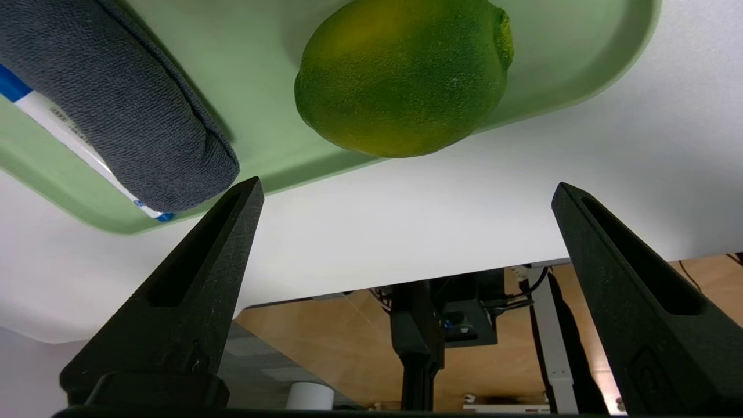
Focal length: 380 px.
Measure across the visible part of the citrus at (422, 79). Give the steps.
True size: about 7.9 cm
Endpoints: (295, 79), (507, 79)
Size in the image = 507 - 295 = 212 px
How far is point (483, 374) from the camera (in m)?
2.676
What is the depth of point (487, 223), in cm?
25.6
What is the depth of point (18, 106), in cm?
20.8
